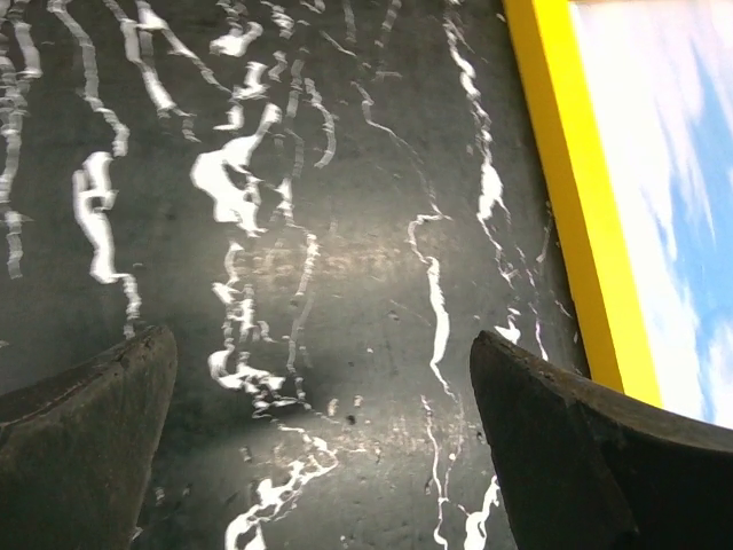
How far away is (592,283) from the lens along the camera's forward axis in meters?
0.244

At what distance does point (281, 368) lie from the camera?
0.207 m

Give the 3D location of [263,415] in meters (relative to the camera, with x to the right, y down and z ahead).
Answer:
(-0.043, 0.058, 0.203)

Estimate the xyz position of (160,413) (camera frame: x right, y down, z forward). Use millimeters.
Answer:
(-57, 39, 134)

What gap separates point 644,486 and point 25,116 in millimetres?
223

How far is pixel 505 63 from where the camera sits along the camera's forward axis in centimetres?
25.6

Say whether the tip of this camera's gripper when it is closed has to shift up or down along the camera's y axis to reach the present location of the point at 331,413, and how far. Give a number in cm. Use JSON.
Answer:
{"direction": "down", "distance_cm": 4.0}

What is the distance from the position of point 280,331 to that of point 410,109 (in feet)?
0.395

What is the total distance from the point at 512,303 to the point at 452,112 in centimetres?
9.7

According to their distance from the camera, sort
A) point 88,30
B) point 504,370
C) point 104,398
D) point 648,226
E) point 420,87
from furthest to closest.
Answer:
point 648,226
point 420,87
point 88,30
point 504,370
point 104,398

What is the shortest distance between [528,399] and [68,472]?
0.092 metres

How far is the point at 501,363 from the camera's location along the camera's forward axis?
0.416 ft

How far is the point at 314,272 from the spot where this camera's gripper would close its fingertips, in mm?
70

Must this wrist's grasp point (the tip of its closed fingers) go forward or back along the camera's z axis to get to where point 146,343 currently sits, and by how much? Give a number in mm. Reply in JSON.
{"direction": "back", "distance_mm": 25}

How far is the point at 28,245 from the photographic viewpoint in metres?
0.178

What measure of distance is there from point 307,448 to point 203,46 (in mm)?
177

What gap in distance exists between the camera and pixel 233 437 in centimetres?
19.8

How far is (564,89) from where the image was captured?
0.796 feet

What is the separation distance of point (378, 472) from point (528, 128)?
0.599 feet

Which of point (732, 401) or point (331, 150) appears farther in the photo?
point (732, 401)

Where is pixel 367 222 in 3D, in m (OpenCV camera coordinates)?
(0.000, -0.023, 0.225)

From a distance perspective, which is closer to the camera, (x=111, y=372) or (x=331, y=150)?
(x=111, y=372)

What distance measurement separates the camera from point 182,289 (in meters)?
0.196

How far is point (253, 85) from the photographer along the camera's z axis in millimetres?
212

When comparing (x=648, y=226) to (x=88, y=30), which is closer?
(x=88, y=30)

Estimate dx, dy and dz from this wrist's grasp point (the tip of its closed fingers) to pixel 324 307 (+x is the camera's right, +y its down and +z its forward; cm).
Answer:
(-0.5, -0.5, 6.7)

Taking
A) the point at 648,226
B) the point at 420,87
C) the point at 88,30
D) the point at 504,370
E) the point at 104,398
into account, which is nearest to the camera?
the point at 104,398
